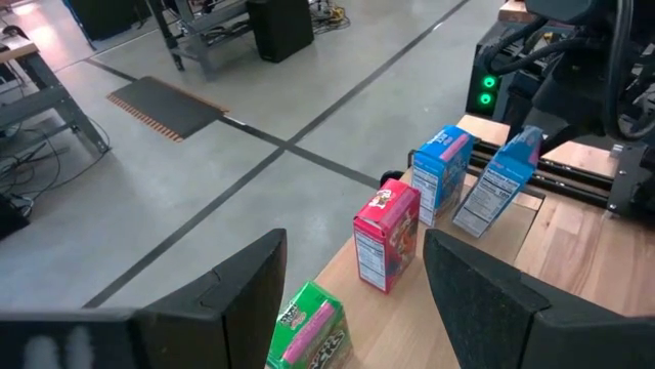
* **pixel <485, 121> to the green box at <306, 328> straight line (m):** 0.8
* **pixel <304, 125> to pixel <275, 241> straight line (m):** 2.4
* **pixel <256, 58> to pixel <144, 195> straight line (m):** 2.0
* **pixel <19, 53> to pixel <220, 23> straight line (m):** 1.6
* **more distant: the green box at <306, 328> or pixel <485, 121>:** pixel <485, 121>
* **pixel <275, 241> observed depth (m):** 0.1
